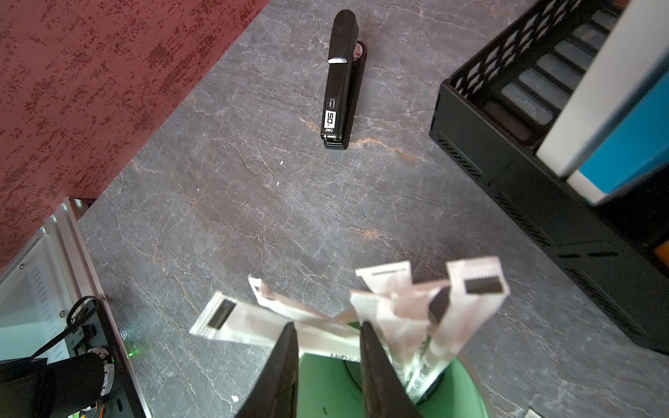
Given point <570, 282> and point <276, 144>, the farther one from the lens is point <276, 144>.
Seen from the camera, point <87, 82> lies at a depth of 14.3 in.
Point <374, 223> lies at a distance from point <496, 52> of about 7.6 in.
